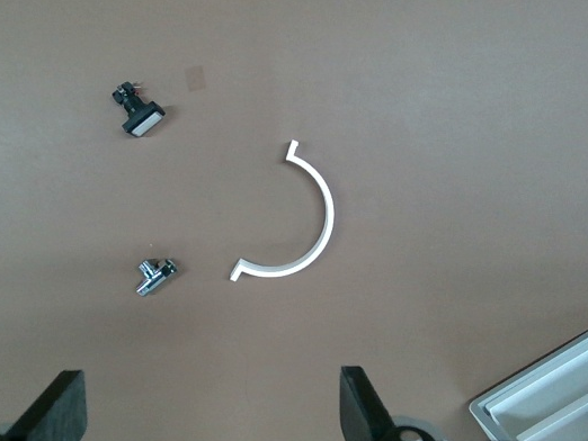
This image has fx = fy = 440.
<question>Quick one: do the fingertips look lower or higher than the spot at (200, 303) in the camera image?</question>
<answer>lower</answer>
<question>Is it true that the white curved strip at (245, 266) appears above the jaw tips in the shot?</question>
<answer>yes</answer>
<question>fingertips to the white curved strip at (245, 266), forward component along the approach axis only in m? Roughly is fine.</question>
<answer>0.40</answer>
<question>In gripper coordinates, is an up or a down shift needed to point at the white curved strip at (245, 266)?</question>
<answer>down</answer>
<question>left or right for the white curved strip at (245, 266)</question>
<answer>right</answer>
